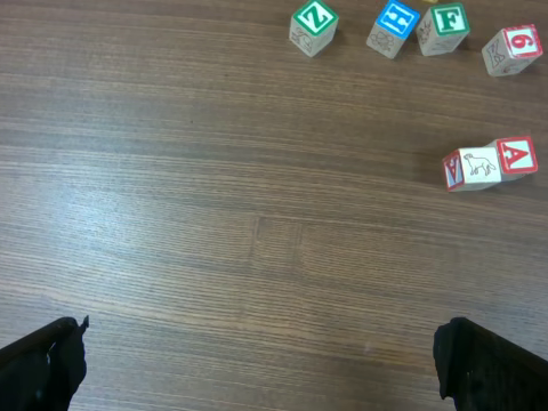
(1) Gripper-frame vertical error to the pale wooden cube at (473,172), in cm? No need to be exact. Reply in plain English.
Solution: Move the gripper 3 centimeters down.
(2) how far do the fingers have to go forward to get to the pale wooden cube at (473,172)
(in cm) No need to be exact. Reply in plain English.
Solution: Still 20 centimeters.
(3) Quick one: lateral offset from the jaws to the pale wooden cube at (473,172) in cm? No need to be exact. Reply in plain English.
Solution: 16 centimeters to the right, approximately.
